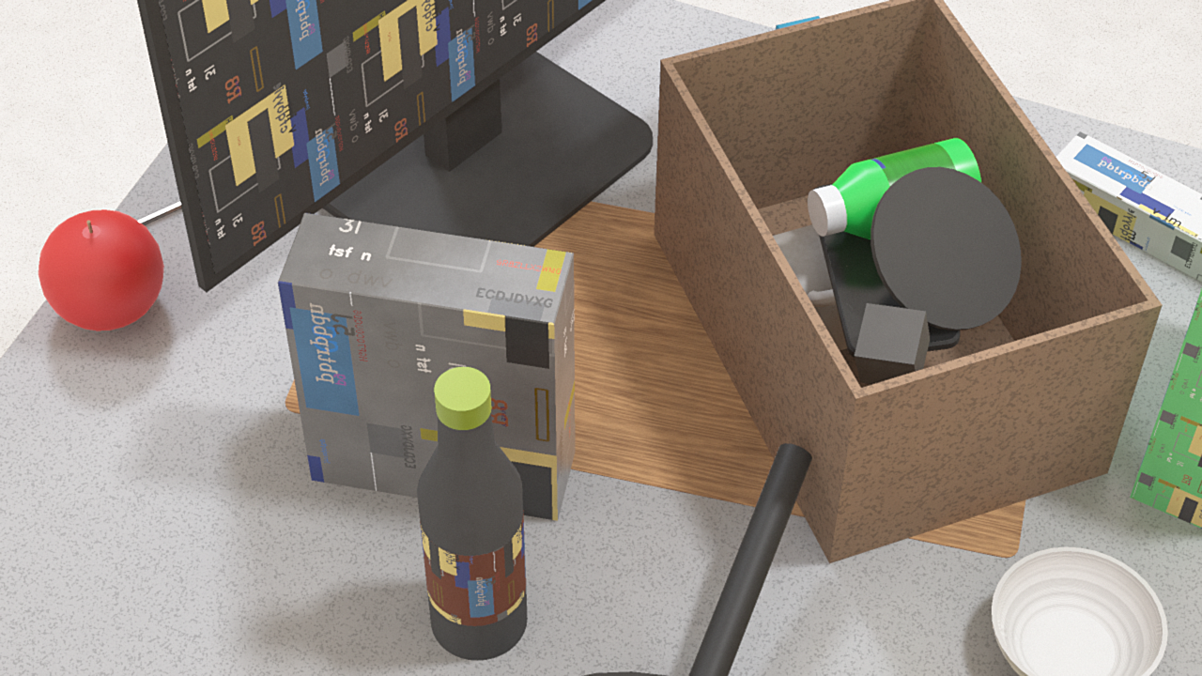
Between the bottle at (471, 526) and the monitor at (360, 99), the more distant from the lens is the monitor.
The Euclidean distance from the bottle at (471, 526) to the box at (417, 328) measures 13 centimeters.
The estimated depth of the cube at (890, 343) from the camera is 126 centimeters.
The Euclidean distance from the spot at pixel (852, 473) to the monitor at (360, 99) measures 41 centimeters.
